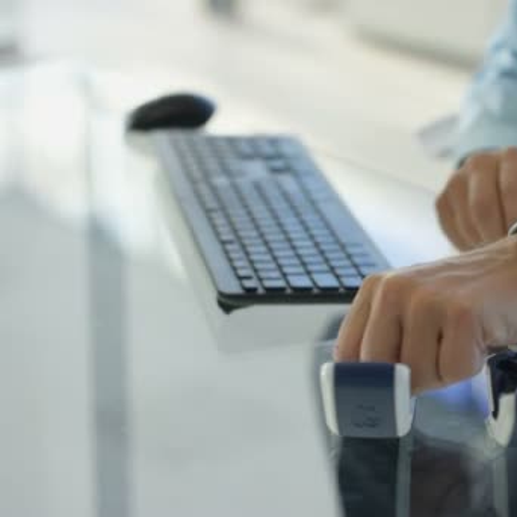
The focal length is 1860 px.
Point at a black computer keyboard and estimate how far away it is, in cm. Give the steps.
Position in the image: (265, 218)
Edge pixels: (156, 133), (356, 291)
Span in the image = sqrt((356 - 156)^2 + (291 - 133)^2) = 255 px
True span ≈ 19.5 cm
Distance = focal length * true span / span in the image = 1860 * 19.5 / 255 = 142.2 cm
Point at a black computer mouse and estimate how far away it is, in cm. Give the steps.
Position in the image: (171, 112)
Edge pixels: (127, 120), (215, 106)
Span in the image = sqrt((215 - 127)^2 + (120 - 106)^2) = 89 px
True span ≈ 8.4 cm
Distance = focal length * true span / span in the image = 1860 * 8.4 / 89 = 175.6 cm
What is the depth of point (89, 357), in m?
1.241
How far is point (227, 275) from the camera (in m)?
1.316
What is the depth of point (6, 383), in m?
1.205
